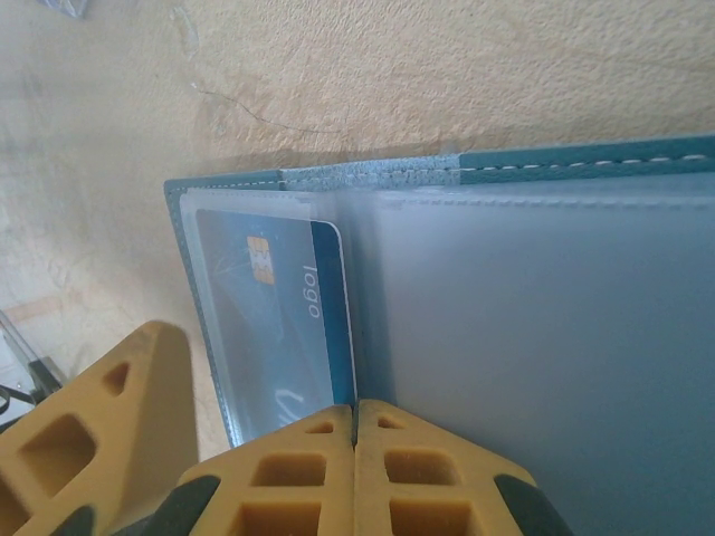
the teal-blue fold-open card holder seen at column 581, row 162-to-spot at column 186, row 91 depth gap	6 cm
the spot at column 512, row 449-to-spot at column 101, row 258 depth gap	14 cm
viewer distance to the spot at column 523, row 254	7 cm
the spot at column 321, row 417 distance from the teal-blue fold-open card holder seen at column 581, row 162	6 cm
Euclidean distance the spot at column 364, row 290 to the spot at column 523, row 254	3 cm
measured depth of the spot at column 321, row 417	8 cm
